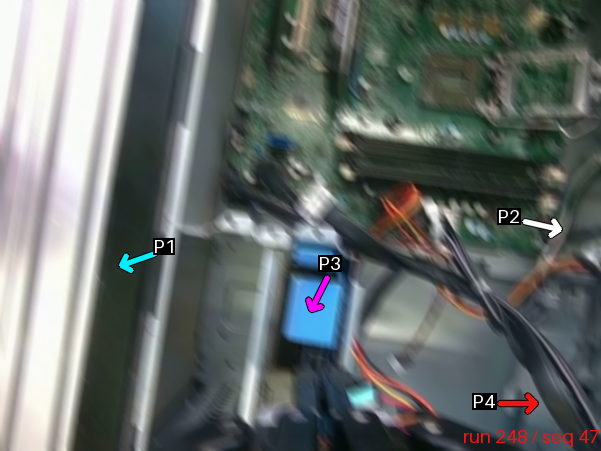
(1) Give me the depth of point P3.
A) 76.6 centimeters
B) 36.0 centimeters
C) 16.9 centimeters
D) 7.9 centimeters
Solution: C
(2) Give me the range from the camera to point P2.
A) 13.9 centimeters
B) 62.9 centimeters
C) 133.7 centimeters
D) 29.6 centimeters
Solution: D
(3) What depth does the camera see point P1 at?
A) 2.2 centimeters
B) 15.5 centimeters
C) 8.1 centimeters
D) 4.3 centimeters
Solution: B
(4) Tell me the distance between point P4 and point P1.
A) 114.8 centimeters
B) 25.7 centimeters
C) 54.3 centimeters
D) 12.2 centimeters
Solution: B
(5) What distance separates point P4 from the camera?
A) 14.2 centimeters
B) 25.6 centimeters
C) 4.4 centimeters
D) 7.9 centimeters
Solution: B
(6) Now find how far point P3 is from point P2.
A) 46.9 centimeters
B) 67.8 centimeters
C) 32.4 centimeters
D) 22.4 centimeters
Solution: D
